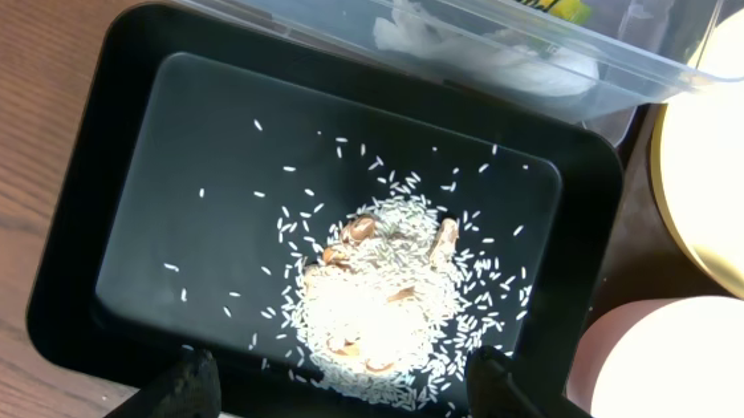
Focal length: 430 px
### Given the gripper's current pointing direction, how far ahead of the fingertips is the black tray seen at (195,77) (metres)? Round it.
0.19 metres

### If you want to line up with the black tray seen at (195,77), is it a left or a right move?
left

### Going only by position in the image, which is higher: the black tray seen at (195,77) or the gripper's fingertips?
the black tray seen at (195,77)

